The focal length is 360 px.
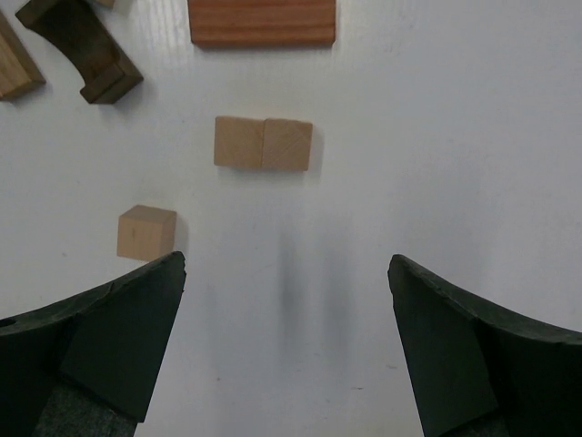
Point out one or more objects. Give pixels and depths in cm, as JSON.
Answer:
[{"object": "tan bar", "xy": [258, 141], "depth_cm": 22.2}]

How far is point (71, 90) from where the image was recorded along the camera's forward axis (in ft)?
0.778

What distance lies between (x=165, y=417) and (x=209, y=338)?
0.097 m

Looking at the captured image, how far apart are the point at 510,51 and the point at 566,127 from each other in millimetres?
69

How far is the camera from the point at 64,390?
0.075 metres

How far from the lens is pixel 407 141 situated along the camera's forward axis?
25.3 centimetres

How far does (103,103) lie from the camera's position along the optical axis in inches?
8.88

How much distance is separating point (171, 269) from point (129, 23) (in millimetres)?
180

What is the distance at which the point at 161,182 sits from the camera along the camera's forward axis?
0.258m

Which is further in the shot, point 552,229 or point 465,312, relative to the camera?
point 552,229

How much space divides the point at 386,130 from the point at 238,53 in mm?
113

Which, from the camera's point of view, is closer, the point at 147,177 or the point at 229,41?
the point at 229,41

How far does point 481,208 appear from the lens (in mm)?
269

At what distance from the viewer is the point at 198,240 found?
0.272 metres

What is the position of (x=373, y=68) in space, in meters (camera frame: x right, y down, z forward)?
(0.050, -0.099, 0.238)

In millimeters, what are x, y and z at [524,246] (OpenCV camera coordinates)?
(178, 23, 279)

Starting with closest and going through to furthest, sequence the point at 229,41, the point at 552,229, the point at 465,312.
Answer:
the point at 465,312 < the point at 229,41 < the point at 552,229

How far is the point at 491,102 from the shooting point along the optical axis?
0.808ft
